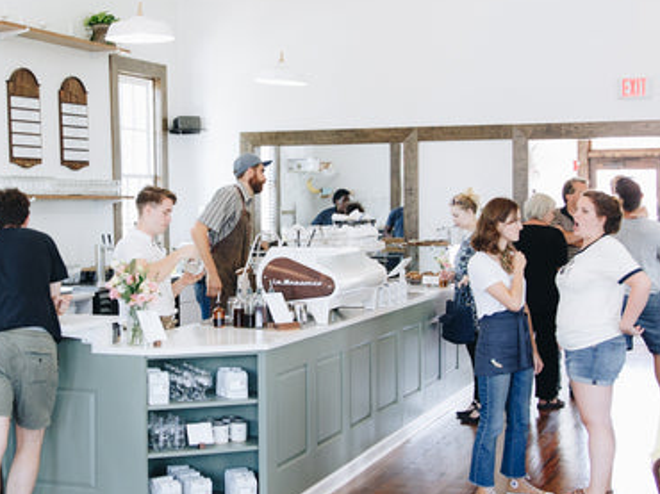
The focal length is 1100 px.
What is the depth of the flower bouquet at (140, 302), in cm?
481.2
